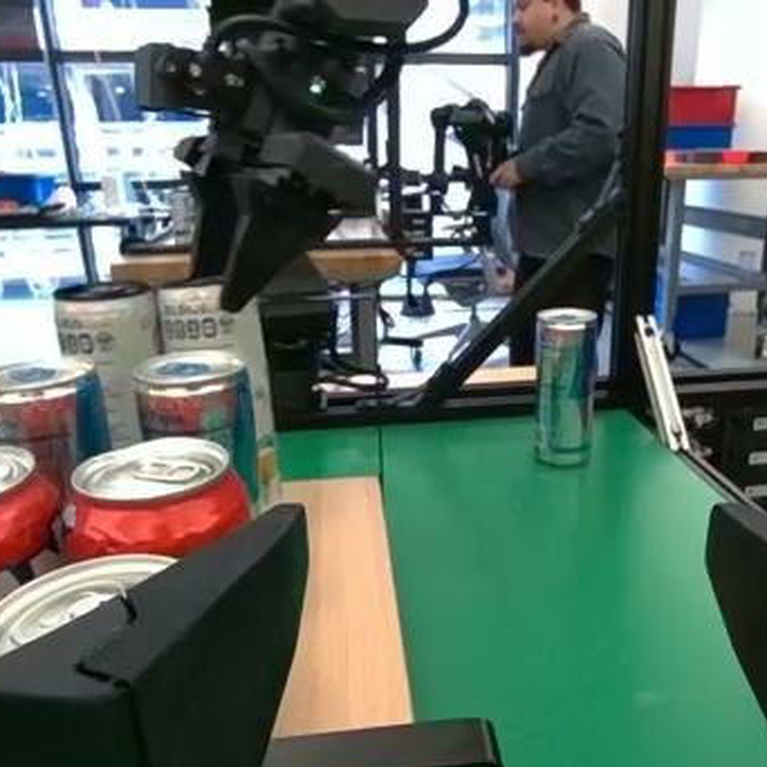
Q1. Were both items moved onto the same ray from the camera without changing their distances, which would be the occluder, the tall white can at column 108, row 333 or the red can at column 158, row 492?
[A] the tall white can
[B] the red can
A1. B

Q2. If you slide a card upward over the picture from the bottom, which of the red can at column 158, row 492 or the tall white can at column 108, row 333 disappears sooner?
[A] the red can
[B] the tall white can
A2. A

